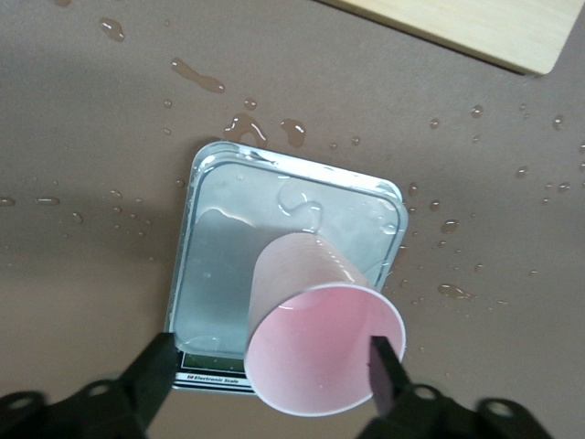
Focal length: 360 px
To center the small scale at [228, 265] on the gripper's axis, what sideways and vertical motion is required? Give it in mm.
left by 34 / up by 29
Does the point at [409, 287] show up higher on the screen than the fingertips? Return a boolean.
True
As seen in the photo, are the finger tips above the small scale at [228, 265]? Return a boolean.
False
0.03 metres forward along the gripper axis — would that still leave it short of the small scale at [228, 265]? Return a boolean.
True
